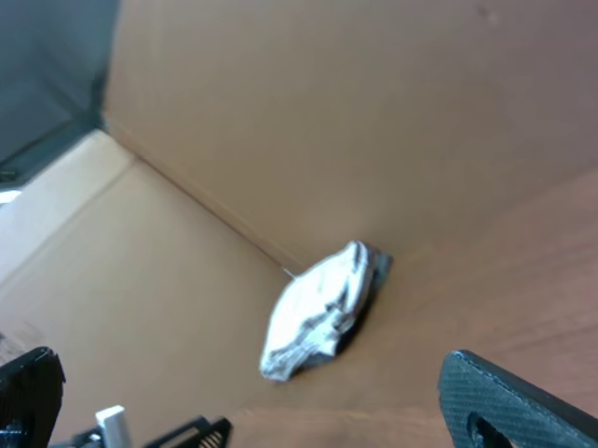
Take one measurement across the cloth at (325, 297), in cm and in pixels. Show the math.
True span ≈ 34.6 cm
Opposite edges: (274, 380), (360, 241)
Span in the image = √((360 − 274)² + (380 − 241)²) = 163 px
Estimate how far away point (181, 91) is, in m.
0.859
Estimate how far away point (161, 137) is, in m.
1.010
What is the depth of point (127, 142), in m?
1.128
